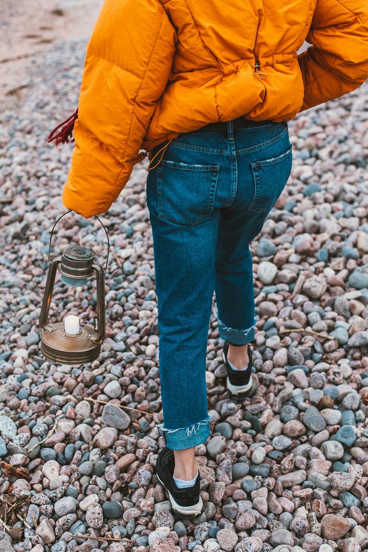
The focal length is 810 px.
**length the metal lantern at x=70, y=329 please
(in m) Number only.**
0.41

**I need the length of the blue denim jeans at x=208, y=254. (in m) Number only.**
0.81

**would the black sneaker at x=176, y=495 be more than 0.054 m across**
Yes.

**From this vantage point, how far off is the black sneaker at x=176, y=495? (in m) Number only.**
2.12

**In this image, is the metal lantern at x=70, y=329 narrower than 0.4 m?**
Yes.

